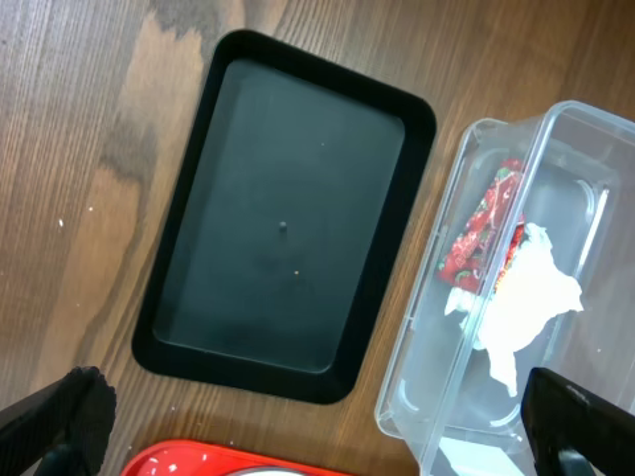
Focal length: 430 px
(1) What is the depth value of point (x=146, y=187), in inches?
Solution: 13.7 inches
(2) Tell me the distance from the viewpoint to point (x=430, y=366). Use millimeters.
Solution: 407 millimeters
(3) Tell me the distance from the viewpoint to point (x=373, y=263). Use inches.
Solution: 15.8 inches
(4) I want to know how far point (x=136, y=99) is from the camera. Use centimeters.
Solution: 33.9 centimeters
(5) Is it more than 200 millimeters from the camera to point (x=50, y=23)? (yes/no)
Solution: yes
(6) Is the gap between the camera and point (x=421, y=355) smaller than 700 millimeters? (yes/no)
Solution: yes
